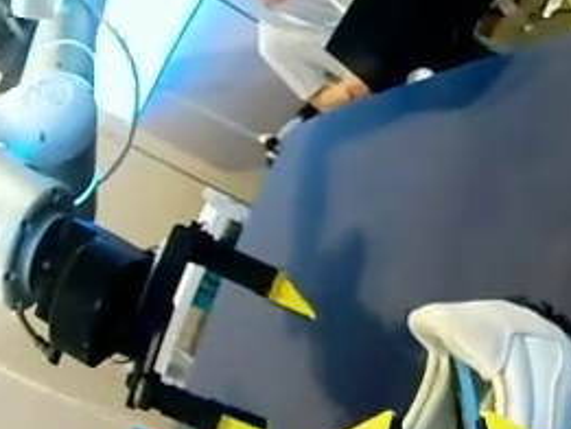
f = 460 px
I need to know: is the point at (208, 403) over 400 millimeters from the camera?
No
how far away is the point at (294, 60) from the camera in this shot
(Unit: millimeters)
About 1472 millimeters
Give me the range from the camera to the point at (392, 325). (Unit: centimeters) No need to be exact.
About 41 centimeters
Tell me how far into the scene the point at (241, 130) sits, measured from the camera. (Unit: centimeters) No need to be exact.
About 222 centimeters
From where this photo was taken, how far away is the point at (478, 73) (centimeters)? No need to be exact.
About 47 centimeters
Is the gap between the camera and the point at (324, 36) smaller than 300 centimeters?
Yes
